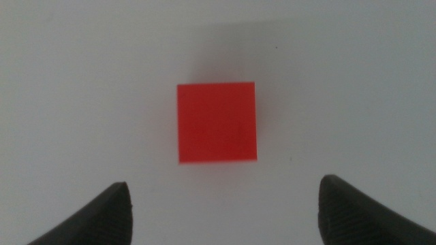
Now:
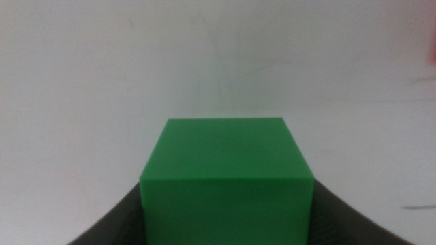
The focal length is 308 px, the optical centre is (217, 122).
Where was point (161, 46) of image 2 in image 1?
out of view
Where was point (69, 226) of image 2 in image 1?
out of view
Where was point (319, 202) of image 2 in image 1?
on the gripper
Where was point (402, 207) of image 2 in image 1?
out of view
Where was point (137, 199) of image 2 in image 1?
on the gripper
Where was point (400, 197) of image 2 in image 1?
out of view
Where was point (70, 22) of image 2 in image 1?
out of view
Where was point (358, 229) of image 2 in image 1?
on the gripper
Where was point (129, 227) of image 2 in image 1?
on the gripper
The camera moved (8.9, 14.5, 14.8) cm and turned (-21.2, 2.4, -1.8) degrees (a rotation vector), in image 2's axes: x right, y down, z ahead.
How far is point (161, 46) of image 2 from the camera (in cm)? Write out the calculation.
Same point in image 1: out of view, so can't triangulate
Estimated depth ≈ 15.6 cm
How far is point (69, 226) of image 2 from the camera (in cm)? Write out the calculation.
Same point in image 1: out of view, so can't triangulate
Estimated depth ≈ 18.7 cm
